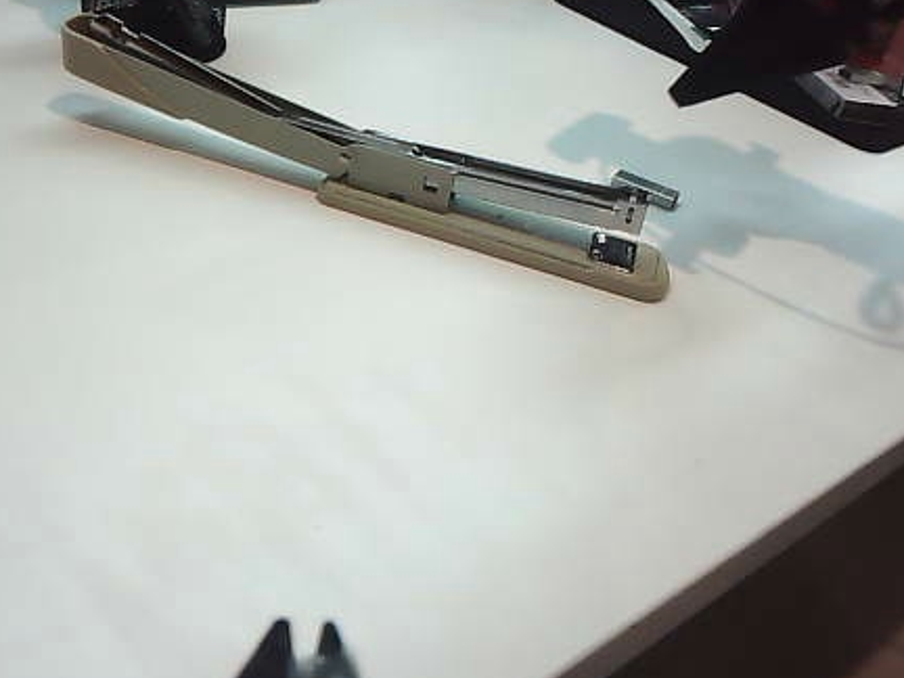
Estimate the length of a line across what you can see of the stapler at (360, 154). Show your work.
Real span ~ 28.2 cm
Edge pixels: (66, 64), (638, 239)
Span in the image = sqrt((638 - 66)**2 + (239 - 64)**2) = 598 px
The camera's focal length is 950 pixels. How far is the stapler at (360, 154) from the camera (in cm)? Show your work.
Depth = focal length * real span / span in the image = 950 * 28.2 / 598 = 44.8 cm
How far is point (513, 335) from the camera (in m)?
0.374
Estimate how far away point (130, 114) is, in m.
0.475
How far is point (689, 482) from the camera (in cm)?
32.3
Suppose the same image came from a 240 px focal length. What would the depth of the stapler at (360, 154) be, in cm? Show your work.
Depth = focal length * real span / span in the image = 240 * 28.2 / 598 = 11.3 cm
